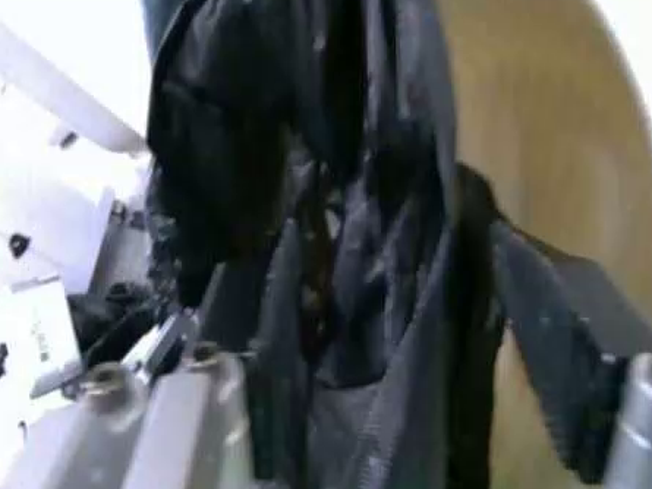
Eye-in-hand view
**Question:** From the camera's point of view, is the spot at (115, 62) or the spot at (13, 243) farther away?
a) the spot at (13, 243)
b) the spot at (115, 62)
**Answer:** a

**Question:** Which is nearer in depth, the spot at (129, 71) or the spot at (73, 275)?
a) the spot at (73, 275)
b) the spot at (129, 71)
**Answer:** b

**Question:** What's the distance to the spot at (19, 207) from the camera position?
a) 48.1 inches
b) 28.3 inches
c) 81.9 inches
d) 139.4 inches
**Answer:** a

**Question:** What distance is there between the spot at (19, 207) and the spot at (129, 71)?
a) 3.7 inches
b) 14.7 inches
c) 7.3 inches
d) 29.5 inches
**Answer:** d

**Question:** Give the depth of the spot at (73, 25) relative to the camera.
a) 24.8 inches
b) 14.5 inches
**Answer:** a

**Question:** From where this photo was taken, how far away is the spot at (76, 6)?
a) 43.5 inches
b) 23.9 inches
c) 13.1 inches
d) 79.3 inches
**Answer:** b

